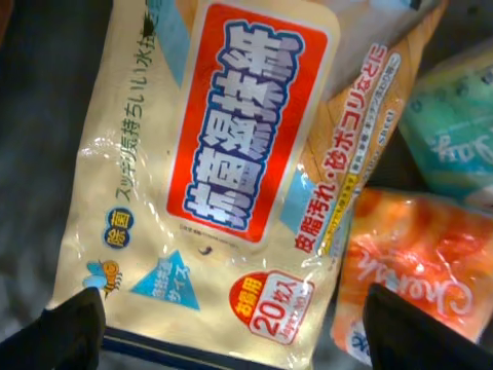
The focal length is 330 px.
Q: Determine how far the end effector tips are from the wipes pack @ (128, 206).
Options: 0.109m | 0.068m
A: 0.068m
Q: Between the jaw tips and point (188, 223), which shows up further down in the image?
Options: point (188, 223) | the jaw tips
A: the jaw tips
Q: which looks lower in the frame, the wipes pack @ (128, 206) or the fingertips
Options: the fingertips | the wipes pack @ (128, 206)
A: the fingertips
